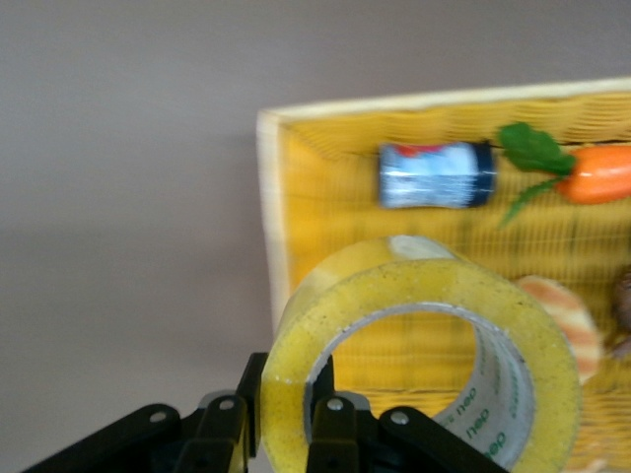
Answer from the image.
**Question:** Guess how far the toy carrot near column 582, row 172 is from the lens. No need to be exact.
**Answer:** 11 in

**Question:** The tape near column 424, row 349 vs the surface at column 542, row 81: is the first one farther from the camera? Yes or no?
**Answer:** yes

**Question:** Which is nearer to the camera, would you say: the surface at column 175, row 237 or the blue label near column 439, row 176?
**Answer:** the blue label near column 439, row 176

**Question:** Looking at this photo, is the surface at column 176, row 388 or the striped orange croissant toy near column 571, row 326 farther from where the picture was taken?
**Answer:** the surface at column 176, row 388

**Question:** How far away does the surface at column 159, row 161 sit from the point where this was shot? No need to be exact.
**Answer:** 13 in

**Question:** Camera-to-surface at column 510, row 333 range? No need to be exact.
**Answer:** 5 in

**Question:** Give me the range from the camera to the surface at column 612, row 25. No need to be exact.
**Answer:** 11 in

